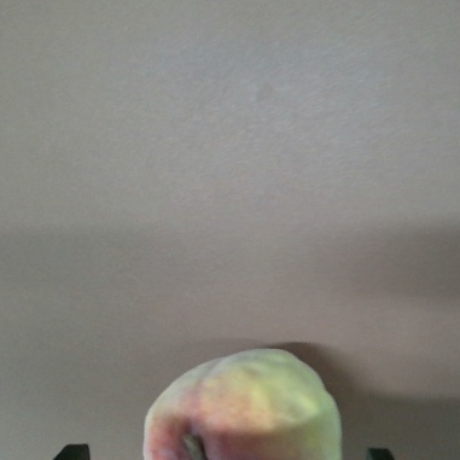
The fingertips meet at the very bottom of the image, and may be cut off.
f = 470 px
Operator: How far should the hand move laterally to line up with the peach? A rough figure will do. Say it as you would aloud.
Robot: Right by four millimetres.
